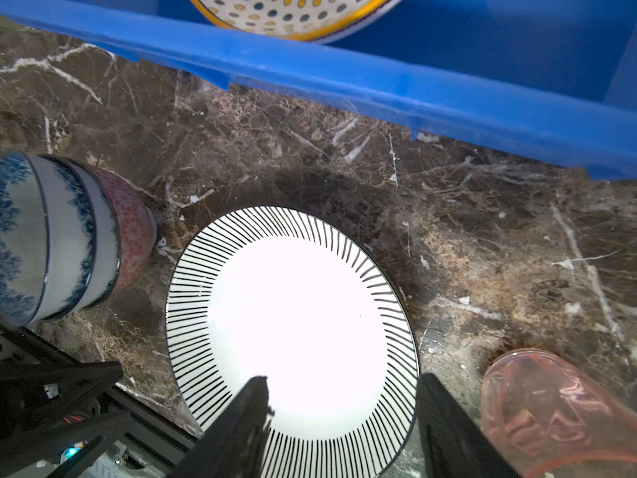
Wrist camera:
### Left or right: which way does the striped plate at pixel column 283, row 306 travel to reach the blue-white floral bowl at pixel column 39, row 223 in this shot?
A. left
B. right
A

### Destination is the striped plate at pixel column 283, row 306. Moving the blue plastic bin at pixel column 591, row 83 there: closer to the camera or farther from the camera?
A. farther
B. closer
A

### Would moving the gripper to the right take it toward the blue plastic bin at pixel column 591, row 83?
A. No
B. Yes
B

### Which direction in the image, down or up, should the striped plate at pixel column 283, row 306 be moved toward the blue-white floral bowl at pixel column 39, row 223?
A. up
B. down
A

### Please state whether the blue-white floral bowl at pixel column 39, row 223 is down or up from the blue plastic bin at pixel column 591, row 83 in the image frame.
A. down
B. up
A

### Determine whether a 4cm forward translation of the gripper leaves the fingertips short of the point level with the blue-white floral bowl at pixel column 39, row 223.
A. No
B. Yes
B

